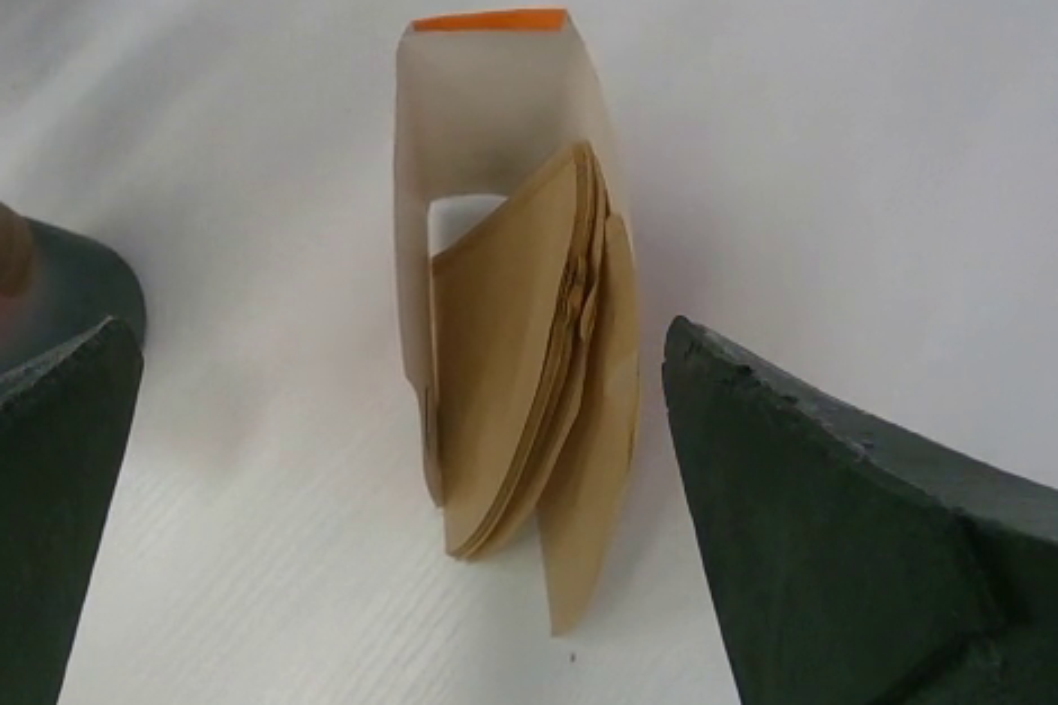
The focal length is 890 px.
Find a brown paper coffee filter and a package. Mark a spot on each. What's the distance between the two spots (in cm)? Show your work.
Brown paper coffee filter: pixel (581, 507), depth: about 28.8 cm
Package: pixel (521, 318), depth: about 29.7 cm
Difference across the image: about 6.4 cm
Depth difference = 29.7 - 28.8 = 0.9 cm
Distance = sqrt(difference across the image^2 + depth difference^2) = sqrt(6.4^2 + 0.9^2) = 6.5 cm
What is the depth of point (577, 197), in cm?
27.4
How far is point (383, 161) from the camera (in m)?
0.403
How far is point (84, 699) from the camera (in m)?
0.337
